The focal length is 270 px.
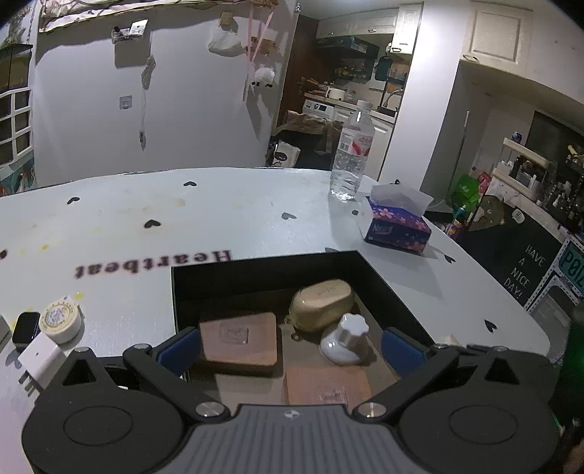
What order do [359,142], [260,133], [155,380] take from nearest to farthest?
[155,380] < [359,142] < [260,133]

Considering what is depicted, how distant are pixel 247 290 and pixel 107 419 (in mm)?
222

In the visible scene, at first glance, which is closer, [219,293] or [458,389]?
[458,389]

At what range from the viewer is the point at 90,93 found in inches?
30.10

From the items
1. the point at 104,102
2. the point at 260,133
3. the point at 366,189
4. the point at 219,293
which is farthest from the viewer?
the point at 260,133

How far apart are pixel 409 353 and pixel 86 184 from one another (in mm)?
648

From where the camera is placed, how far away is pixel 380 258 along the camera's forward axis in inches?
16.51

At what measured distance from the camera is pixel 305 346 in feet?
0.829

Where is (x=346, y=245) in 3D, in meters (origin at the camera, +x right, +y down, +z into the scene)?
(0.087, 0.013, 0.433)

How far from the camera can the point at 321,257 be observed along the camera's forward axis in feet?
0.915

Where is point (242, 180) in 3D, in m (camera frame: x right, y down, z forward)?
(-0.107, -0.123, 0.584)

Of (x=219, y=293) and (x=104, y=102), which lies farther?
(x=104, y=102)

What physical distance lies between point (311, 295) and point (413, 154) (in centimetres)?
176.9

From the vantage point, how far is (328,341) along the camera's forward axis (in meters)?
0.247

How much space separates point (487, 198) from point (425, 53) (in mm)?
1069

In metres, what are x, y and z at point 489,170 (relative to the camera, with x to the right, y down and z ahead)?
(1.438, -0.531, 1.598)

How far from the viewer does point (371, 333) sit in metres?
0.264

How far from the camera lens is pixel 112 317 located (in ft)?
0.757

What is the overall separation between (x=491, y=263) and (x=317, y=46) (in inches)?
115.88

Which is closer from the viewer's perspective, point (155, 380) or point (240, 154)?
point (155, 380)

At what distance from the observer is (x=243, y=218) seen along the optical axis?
448 millimetres

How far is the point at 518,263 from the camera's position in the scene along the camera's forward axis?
1.102m

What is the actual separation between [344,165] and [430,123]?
138.9 cm
